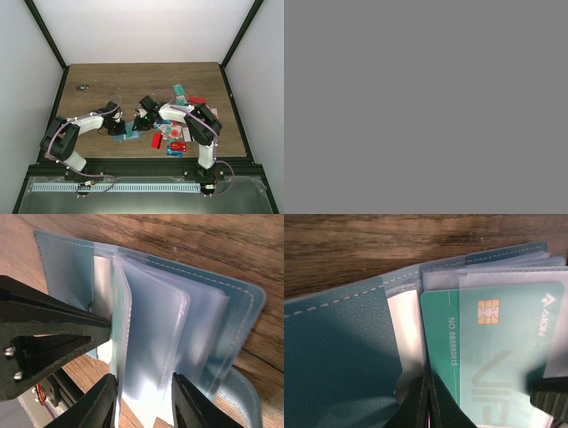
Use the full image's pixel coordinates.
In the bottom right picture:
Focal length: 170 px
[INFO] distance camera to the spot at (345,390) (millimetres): 66
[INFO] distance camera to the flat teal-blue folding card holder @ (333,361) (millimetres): 59
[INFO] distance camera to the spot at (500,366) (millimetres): 84
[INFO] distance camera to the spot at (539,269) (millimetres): 62
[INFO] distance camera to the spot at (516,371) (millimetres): 84
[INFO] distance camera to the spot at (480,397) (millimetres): 96
